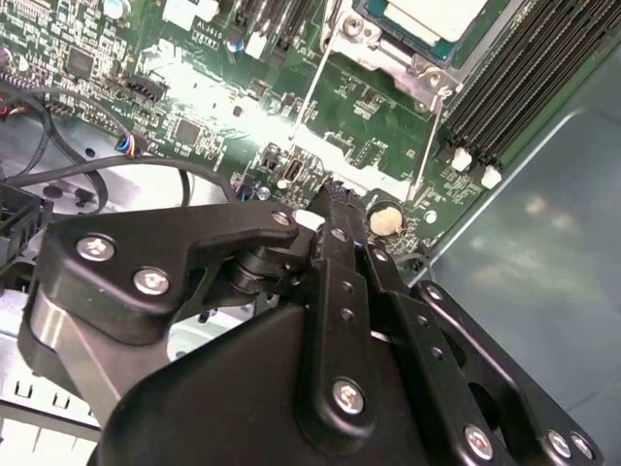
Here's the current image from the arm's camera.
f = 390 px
measured depth of the spot at pixel <342, 331>	7.6 centimetres
closer to camera (the spot at pixel <383, 87> vs the spot at pixel <322, 269>)	the spot at pixel <322, 269>
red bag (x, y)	not in the image
thin silver locking lever position in the image	<309, 92>
